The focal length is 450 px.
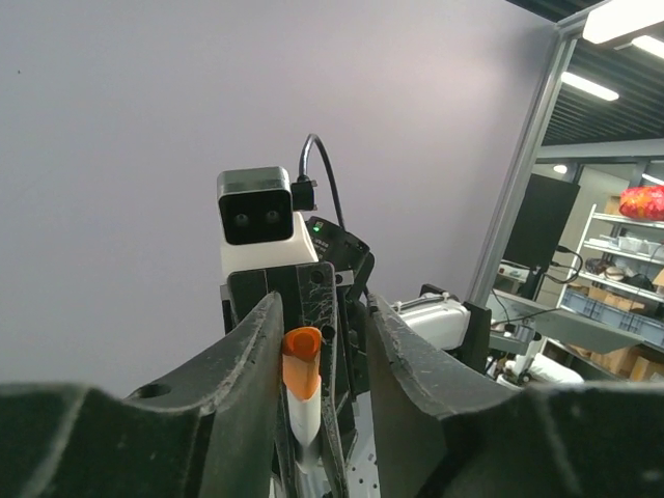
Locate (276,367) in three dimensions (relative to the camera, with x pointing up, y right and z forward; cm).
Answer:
(-3.2, -1.5, 12.1)

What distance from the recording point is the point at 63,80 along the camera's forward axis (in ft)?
2.21

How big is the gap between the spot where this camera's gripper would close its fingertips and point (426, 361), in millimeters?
63

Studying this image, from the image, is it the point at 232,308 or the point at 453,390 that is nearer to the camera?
the point at 453,390

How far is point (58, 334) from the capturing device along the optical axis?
73.9 centimetres

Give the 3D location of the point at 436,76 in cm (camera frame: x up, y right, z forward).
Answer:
(30.6, 18.4, 79.0)

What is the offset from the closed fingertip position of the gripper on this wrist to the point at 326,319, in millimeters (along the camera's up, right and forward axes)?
(-20, -1, 92)

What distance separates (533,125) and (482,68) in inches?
5.54

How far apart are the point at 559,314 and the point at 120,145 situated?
0.96 meters

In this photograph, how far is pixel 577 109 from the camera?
4.14 metres

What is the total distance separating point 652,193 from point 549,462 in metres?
4.73

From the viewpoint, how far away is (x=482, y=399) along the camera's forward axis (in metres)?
0.07

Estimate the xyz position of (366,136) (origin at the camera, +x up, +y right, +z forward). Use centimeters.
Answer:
(19.8, 6.1, 78.5)

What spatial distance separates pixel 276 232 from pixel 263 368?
17.6 cm

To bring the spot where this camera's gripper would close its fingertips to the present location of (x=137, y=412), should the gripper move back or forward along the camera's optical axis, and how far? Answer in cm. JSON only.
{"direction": "back", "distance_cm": 10.7}

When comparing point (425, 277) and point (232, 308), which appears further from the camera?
point (425, 277)

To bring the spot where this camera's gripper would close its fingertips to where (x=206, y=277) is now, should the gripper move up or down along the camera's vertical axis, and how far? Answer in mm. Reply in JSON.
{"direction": "down", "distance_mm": 31}

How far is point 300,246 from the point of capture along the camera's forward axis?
273mm

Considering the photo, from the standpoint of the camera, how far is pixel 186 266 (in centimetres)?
76.5

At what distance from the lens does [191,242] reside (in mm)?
760

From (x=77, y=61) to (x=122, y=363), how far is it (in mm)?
496

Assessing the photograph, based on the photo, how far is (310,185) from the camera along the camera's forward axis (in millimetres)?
265

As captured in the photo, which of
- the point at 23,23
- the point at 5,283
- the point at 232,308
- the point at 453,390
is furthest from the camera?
the point at 5,283

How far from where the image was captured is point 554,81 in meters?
0.82

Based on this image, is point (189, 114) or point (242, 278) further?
point (189, 114)

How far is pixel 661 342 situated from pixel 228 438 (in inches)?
173.69

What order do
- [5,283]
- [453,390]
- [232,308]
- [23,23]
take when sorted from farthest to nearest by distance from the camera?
[5,283] → [23,23] → [232,308] → [453,390]
